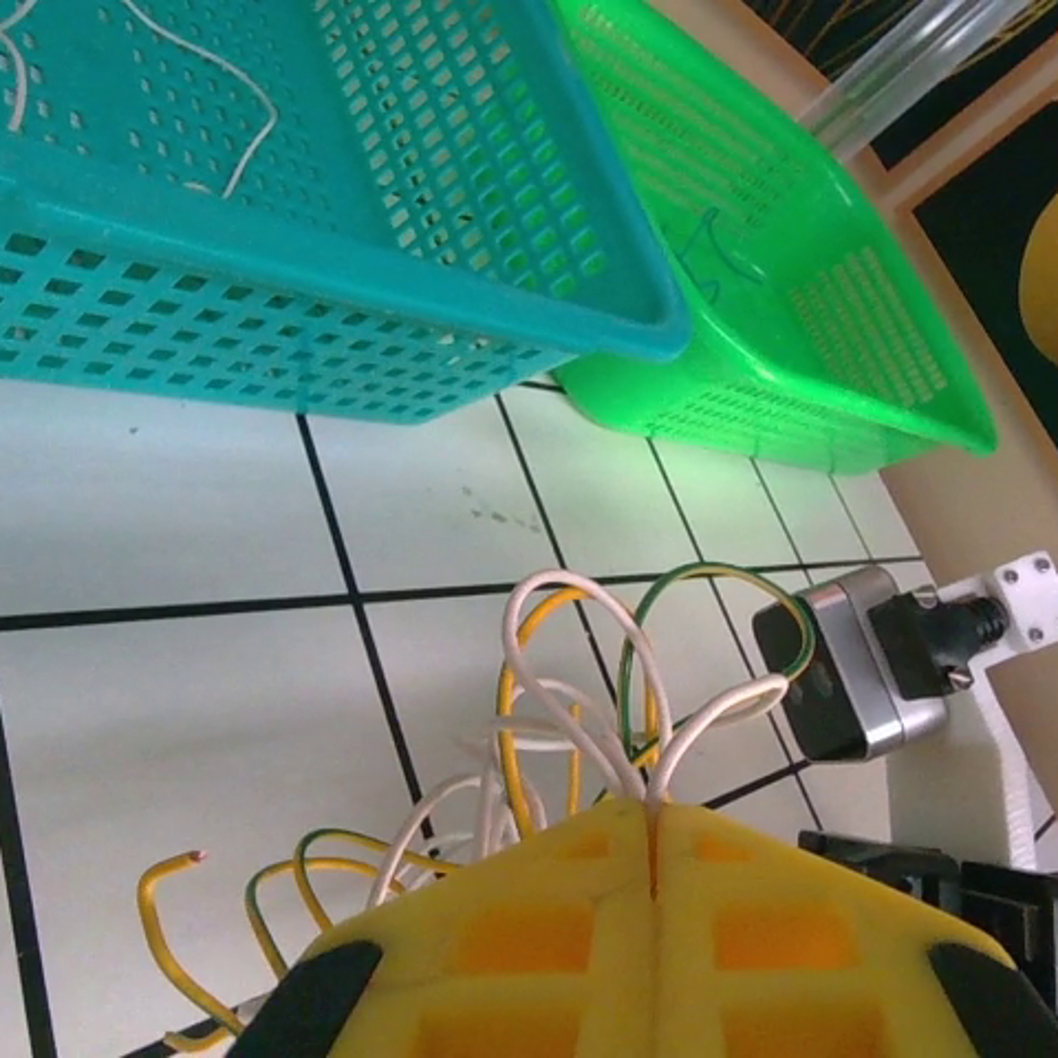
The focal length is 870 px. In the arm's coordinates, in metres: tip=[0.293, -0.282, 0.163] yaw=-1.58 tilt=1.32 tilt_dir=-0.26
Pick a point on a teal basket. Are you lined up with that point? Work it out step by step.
Teal basket: at (435, 236)
Spot straight below the gripper: below the picture
Error right in the picture ≈ -0.004 m
Error up in the picture ≈ 0.280 m
Picture right, in the arm's axes = (cos(yaw), sin(yaw)) = (cos(-1.58), sin(-1.58)) = (-0.009, -1.000)
Picture up, in the arm's axes = (-sin(yaw), cos(yaw)) = (1.000, -0.009)
Move = error right × picture right + error up × picture up = -0.004 × (-0.009, -1.000) + 0.280 × (1.000, -0.009) = (0.280, 0.001) m
Target = tip + move = (0.293, -0.282) + (0.280, 0.001) = (0.573, -0.281) m
Length of the move = √(0.280² + 0.001²) = 0.280 m
Lined up (within 0.02 m)? 0.280 ≥ 0.02, so no
